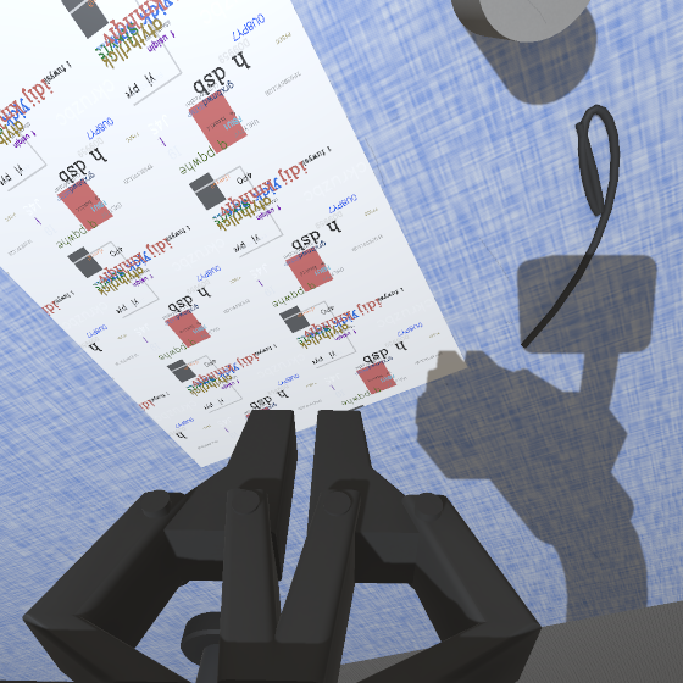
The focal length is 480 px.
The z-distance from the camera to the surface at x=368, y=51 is 21 centimeters.
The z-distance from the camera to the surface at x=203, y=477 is 37 centimeters.
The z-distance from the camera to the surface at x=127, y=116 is 23 centimeters.
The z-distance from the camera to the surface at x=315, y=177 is 24 centimeters.
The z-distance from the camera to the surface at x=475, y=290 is 27 centimeters.
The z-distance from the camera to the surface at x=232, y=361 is 31 centimeters.
